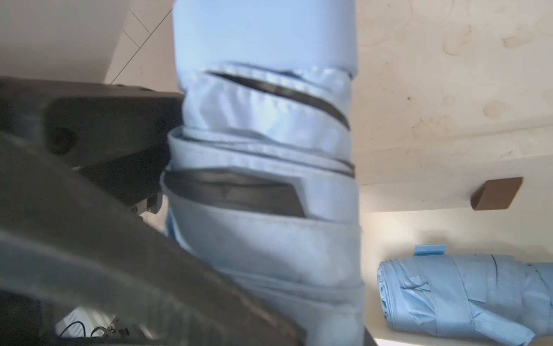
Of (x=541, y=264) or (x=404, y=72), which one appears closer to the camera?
(x=404, y=72)

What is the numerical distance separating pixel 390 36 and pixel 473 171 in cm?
13.0

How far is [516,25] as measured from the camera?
6.71 inches

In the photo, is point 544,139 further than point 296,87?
Yes

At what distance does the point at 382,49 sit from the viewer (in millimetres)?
207

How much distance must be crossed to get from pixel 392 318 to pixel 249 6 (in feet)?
0.91

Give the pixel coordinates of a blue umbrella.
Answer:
[265, 116]

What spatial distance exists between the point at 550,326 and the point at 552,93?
0.18m

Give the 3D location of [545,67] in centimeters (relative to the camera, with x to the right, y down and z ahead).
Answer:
(18.0, -6.6, 15.3)

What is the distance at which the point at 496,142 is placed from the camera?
0.479 feet

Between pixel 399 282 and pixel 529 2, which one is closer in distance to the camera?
pixel 529 2

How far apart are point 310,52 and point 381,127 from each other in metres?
0.14

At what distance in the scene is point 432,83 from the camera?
179 mm

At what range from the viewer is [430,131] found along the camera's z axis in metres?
0.17

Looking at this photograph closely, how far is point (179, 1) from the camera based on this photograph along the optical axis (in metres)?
0.06

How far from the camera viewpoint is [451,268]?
0.23 metres

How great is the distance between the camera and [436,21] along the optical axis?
19.6cm

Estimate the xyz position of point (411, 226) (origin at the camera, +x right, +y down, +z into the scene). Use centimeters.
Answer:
(16.1, 5.9, 27.5)
